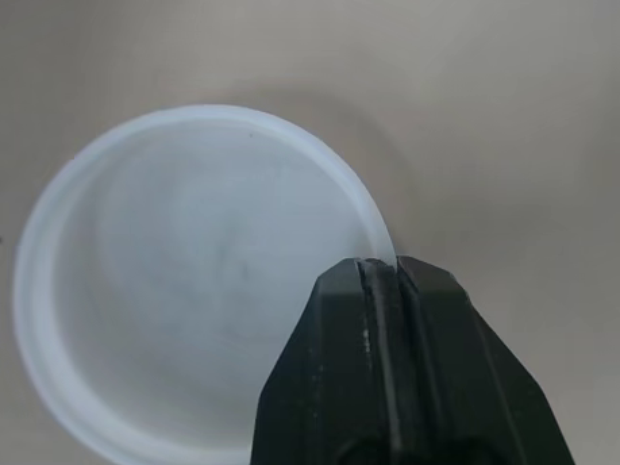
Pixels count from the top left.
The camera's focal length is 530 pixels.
Q1. Find the distance between the point at (389, 54) and the camera. Tell me briefly.
A1. 4.0 inches or so.

Q2. Tell me how far into the scene the point at (400, 376) sits, measured from the camera. Tell me briefly.
A2. Close to 2.6 inches.

Q3. Depth estimate for the point at (245, 96), please. Answer in a sentence.
A3. The depth is 3.9 inches.

Q4. What's the z-distance of the point at (239, 303) from the camera? Tell me briefly.
A4. Around 4.2 inches.

